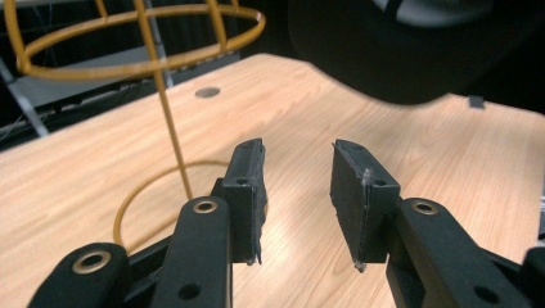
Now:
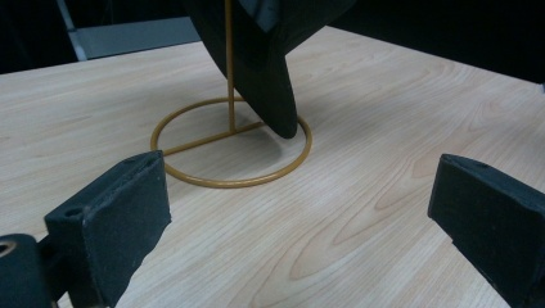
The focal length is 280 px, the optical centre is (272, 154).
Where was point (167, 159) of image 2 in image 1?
hidden
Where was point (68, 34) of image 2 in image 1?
[8, 86]
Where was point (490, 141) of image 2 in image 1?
[429, 172]
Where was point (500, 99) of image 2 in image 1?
[434, 121]
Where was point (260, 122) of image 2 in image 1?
hidden
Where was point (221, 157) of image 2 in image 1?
hidden
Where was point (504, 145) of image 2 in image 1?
[441, 175]
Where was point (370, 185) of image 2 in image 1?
[328, 246]
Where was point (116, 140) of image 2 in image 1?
[77, 241]
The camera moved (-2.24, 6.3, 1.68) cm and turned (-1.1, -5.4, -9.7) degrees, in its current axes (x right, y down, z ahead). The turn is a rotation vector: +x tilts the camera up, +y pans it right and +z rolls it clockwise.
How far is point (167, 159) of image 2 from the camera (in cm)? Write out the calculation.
In image 1: hidden, so can't triangulate
Estimated depth ≈ 25.4 cm
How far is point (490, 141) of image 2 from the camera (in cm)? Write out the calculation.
In image 1: (429, 172)
Lens distortion: small
Without the rotation = (429, 172) rotated by (1.1, 5.4, 9.7) degrees = (460, 198)
Parallax in y = 198 - 141 = 57 px
Pixels from centre = 198 - 154 = 44 px
Depth = (focal length × move down - pixels from centre × move ahead) / parallax = (280 × 6.3 - 44 × 1.68) / 57 = (1764 - 73.92) / 57 = 1690.08 / 57 = 29.7 cm
